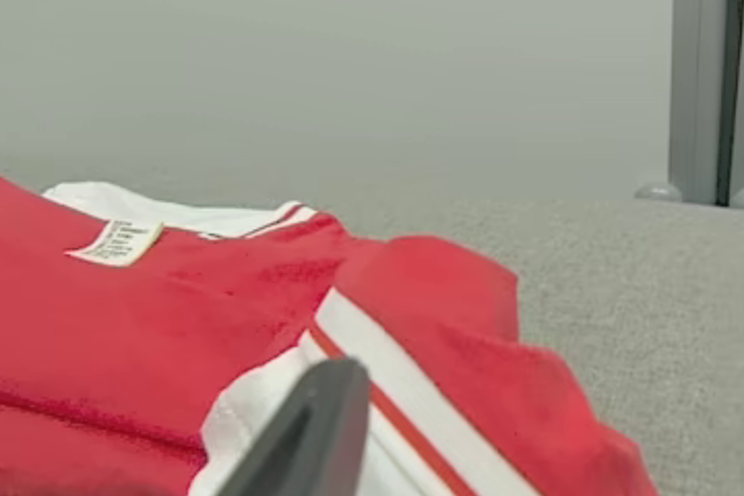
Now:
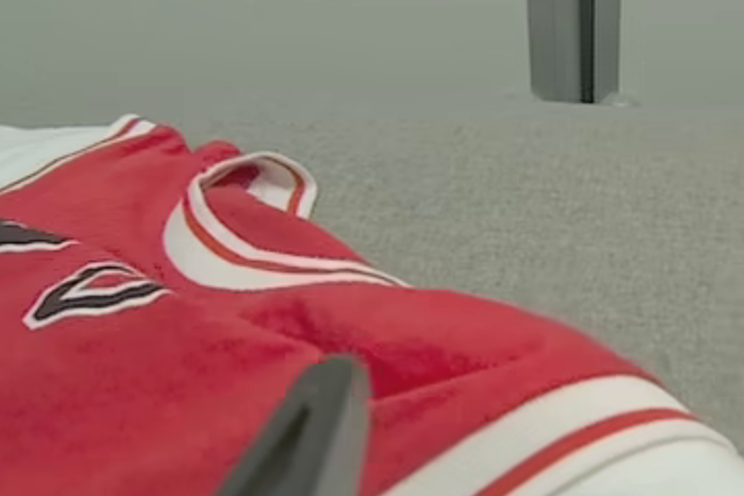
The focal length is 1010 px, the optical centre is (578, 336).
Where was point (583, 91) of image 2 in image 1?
[719, 186]
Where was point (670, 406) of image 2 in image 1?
out of view
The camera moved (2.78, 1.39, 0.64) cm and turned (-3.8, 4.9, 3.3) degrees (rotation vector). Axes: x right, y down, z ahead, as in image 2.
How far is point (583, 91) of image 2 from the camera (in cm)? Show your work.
Match in image 1: (719, 186)
Lens distortion: small
Corrected for the turn = (719, 186) rotated by (3.8, -4.9, -3.3) degrees = (622, 113)
Parallax in x = 622 - 583 = 39 px
Pixels from centre = 622 - 578 = 44 px
Depth = (focal length · move right - pixels from centre · move ahead) / parallax = (1010 · 2.78 - 44 · 0.64) / 39 = (2807.8 - 28.16) / 39 = 2779.64 / 39 = 71.3 cm
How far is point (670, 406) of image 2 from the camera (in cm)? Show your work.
Match in image 1: out of view, so can't triangulate
Depth by eye ≈ 18.7 cm
